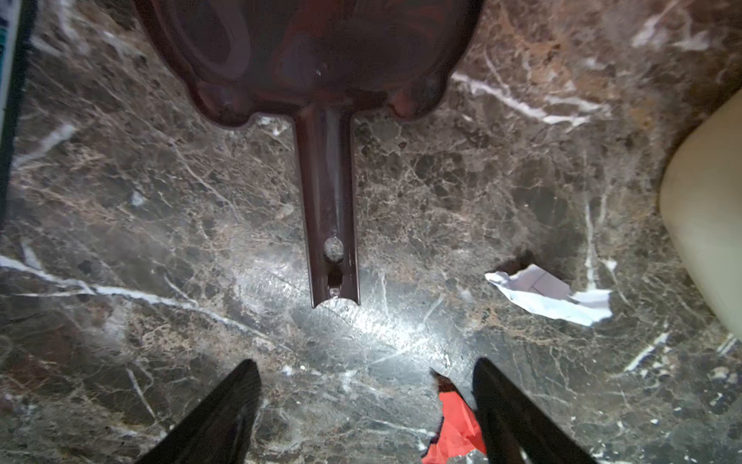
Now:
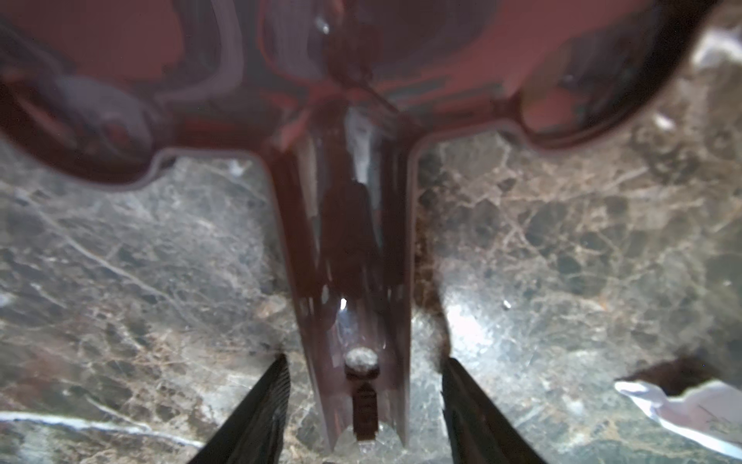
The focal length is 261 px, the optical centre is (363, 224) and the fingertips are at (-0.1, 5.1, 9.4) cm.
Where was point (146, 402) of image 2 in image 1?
[200, 281]
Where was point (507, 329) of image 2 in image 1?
[415, 231]
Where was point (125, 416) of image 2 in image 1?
[184, 293]
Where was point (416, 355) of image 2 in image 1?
[365, 248]
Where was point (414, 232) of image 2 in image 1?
[358, 168]
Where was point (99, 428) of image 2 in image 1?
[164, 303]
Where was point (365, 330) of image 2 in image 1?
[336, 230]
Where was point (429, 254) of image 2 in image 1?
[368, 181]
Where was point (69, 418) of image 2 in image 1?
[148, 294]
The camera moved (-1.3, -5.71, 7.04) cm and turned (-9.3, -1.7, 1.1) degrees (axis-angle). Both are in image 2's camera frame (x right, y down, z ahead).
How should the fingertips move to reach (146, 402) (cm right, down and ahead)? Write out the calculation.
Same point in image 1: (200, 281)
Lens distortion: small
Without the rotation = (200, 281) rotated by (9.3, 1.7, -1.1) degrees = (215, 240)
Shift in y = 240 - 402 = -162 px
Pixels from centre = 240 - 224 = 16 px
Depth = (focal length * move down - pixels from centre * move ahead) / shift = (261 * (-5.71) - 16 * 7.04) / (-162) = (-1490.31 - 112.64) / (-162) = -1602.95 / (-162) = 9.9 cm
Right of the camera: about -8.3 cm
Down from the camera: about 6.3 cm
From the fingertips = (right, down, depth) - fingertips = (-8.3, 6.3, 9.9) - (-0.1, 5.1, 9.4) = (-8.2, 1.2, 0.5) cm
Between the fingers? no
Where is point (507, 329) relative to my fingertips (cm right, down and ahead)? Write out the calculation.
Same point in image 1: (415, 231)
Lens distortion: small
Without the rotation = (415, 231) rotated by (9.3, 1.7, -1.1) degrees = (423, 187)
Shift in y = 187 - 329 = -142 px
Pixels from centre = 187 - 224 = -37 px
Depth = (focal length * move down - pixels from centre * move ahead) / shift = (261 * (-5.71) - (-37) * 7.04) / (-142) = (-1490.31 - (-260.48)) / (-142) = -1229.83 / (-142) = 8.7 cm
Right of the camera: about 4.8 cm
Down from the camera: about 3.3 cm
From the fingertips = (right, down, depth) - fingertips = (4.8, 3.3, 8.7) - (-0.1, 5.1, 9.4) = (4.9, -1.8, -0.7) cm
Between the fingers? no
